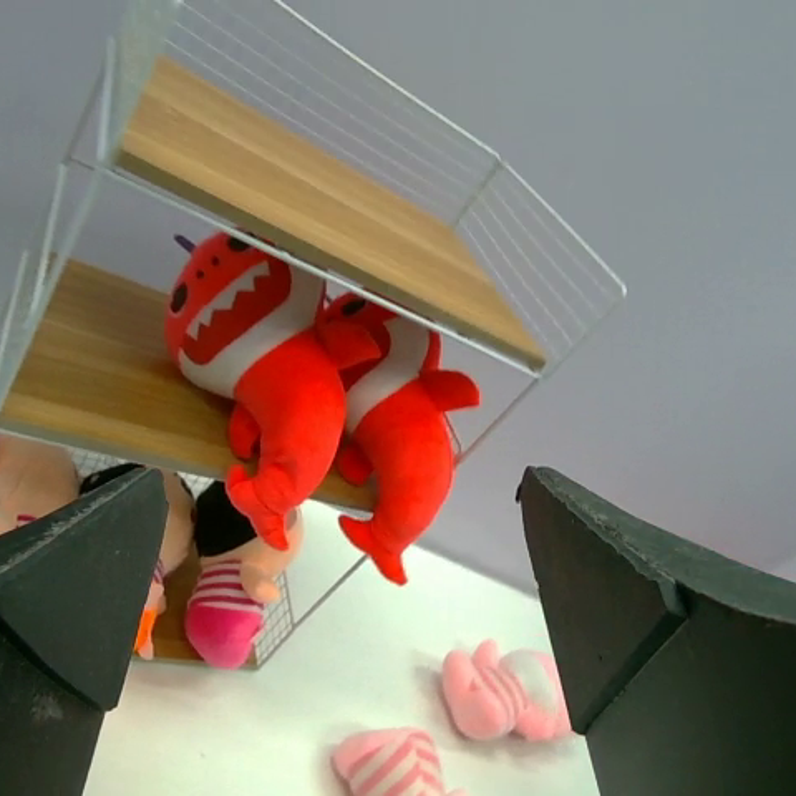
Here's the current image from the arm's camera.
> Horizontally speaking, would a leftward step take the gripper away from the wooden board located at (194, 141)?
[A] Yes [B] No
[B] No
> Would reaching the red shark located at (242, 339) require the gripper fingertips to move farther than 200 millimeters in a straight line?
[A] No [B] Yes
[B] Yes
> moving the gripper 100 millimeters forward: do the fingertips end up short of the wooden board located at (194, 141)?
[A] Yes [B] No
[A] Yes
